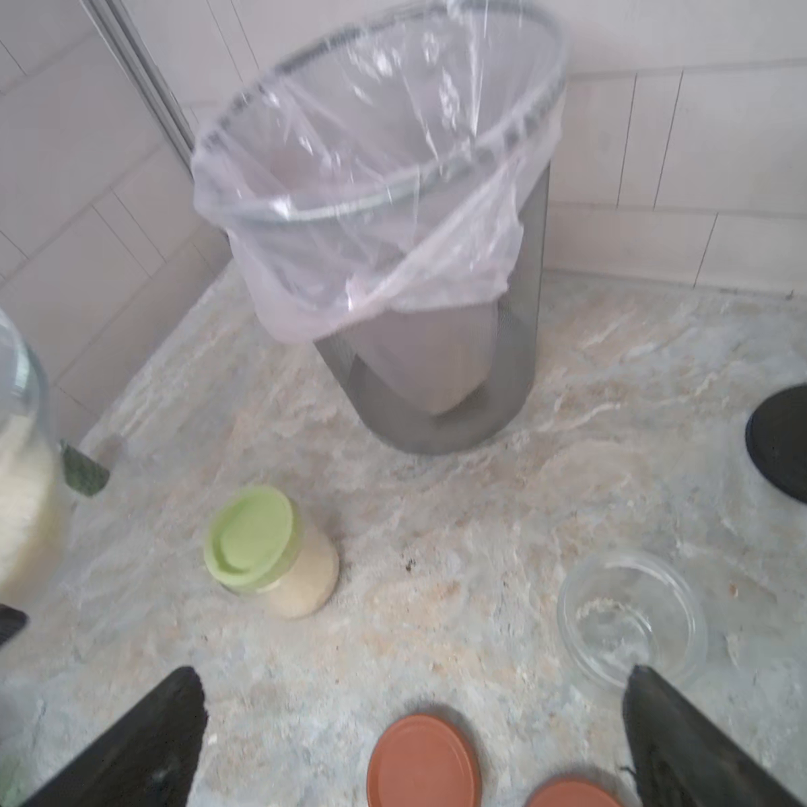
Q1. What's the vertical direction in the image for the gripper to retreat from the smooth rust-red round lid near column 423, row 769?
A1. Up.

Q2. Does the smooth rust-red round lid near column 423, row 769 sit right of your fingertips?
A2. Yes.

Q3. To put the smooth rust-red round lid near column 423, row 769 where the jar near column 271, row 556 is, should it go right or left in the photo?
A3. Left.

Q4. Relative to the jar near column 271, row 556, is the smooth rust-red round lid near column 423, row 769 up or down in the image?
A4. Down.

